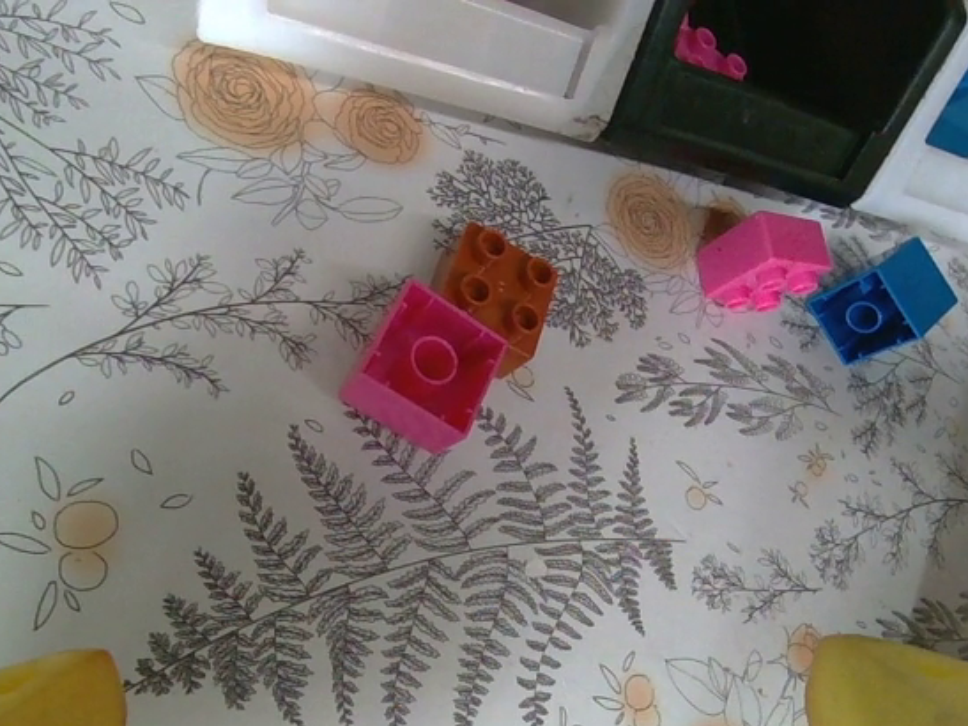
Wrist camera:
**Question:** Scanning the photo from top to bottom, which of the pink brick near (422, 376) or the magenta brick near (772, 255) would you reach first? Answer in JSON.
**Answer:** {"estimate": "the magenta brick"}

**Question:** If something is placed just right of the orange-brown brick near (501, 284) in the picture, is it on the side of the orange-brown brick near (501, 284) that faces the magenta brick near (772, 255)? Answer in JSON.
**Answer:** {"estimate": "yes"}

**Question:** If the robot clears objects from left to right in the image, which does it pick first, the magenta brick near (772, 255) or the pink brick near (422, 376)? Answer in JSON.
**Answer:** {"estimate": "the pink brick"}

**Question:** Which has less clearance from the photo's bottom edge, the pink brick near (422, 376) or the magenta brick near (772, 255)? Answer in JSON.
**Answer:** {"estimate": "the pink brick"}

